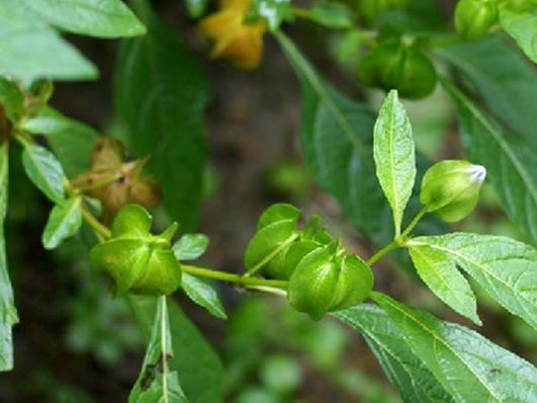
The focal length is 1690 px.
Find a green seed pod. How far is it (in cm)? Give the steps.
Pixel: (139, 255)
Edges: (114, 220), (166, 294)
Size in pixels = √((166 - 114)² + (294 - 220)²) = 90 px
Physical size ≈ 2.2 cm
Distance = focal length · physical size / size in pixels = 1690 · 2.2 / 90 = 41.3 cm
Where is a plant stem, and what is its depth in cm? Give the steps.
Pixel: (238, 278)
Edges: (182, 268), (285, 288)
Size in pixels = √((285 - 182)² + (288 - 268)²) = 105 px
Physical size ≈ 2.7 cm
Distance = focal length · physical size / size in pixels = 1690 · 2.7 / 105 = 43.5 cm
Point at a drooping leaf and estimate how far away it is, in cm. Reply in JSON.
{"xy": [164, 106], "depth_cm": 54.1}
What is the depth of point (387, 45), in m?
0.48
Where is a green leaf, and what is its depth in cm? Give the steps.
Pixel: (347, 152)
Edges: (278, 32), (393, 235)
Size in pixels = √((393 - 278)² + (235 - 32)²) = 233 px
Physical size ≈ 7.1 cm
Distance = focal length · physical size / size in pixels = 1690 · 7.1 / 233 = 51.5 cm
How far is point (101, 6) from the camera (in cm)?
39.3
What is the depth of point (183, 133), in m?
0.54
